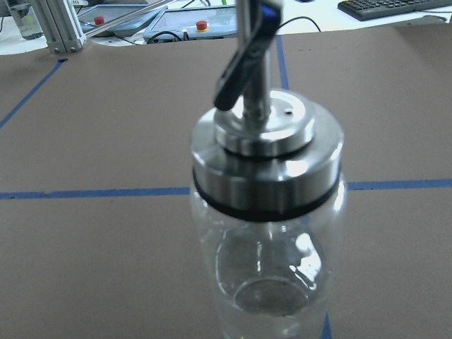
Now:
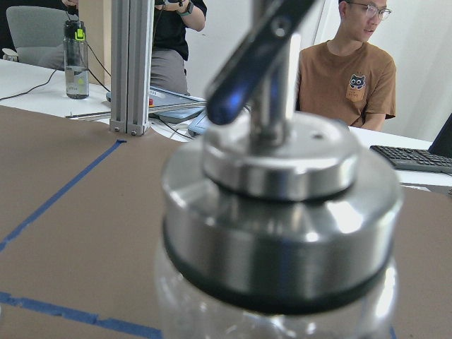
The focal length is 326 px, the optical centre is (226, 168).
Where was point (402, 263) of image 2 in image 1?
[325, 96]
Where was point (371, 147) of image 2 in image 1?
[339, 6]
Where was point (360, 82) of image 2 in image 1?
out of view
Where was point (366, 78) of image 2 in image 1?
out of view
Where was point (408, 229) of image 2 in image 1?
[340, 67]
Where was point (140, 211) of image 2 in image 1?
[81, 112]
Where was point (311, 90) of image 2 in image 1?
out of view
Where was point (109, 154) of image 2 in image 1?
[52, 74]
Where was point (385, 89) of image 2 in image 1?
out of view
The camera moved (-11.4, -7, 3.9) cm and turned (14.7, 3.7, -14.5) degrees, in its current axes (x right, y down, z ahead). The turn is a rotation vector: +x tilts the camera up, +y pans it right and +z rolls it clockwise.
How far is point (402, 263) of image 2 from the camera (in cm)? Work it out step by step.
Same point in image 1: (325, 96)
Lens distortion: small
Without the rotation = (325, 96) rotated by (-14.7, -3.7, 14.5) degrees = (305, 204)
Shift in x = 305 - 402 = -97 px
Pixels from centre = 305 - 226 = 79 px
Depth = (focal length × move right - pixels from centre × move ahead) / shift = (326 × (-11.4) - 79 × 3.9) / (-97) = (-3716.4 - 308.1) / (-97) = -4024.5 / (-97) = 41.5 cm
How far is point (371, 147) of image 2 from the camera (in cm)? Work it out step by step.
Same point in image 1: (339, 6)
Lens distortion: small
Without the rotation = (339, 6) rotated by (-14.7, -3.7, 14.5) degrees = (332, 129)
Shift in x = 332 - 371 = -39 px
Pixels from centre = 332 - 226 = 106 px
Depth = (focal length × move right - pixels from centre × move ahead) / shift = (326 × (-11.4) - 106 × 3.9) / (-39) = (-3716.4 - 413.4) / (-39) = -4129.8 / (-39) = 105.9 cm
